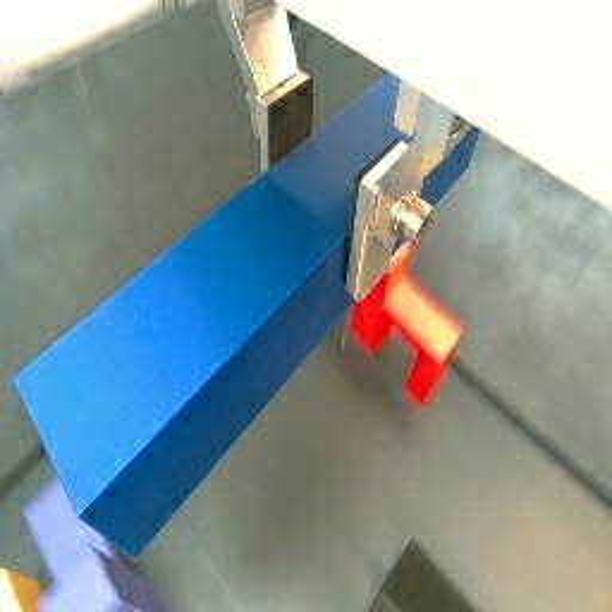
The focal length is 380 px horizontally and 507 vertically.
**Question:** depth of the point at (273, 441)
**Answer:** Close to 347 mm.

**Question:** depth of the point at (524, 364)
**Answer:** Close to 348 mm.

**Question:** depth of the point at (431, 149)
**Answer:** Close to 114 mm.

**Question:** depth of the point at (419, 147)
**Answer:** Close to 117 mm.

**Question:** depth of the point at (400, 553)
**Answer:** Close to 304 mm.

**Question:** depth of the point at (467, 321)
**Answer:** Close to 377 mm.

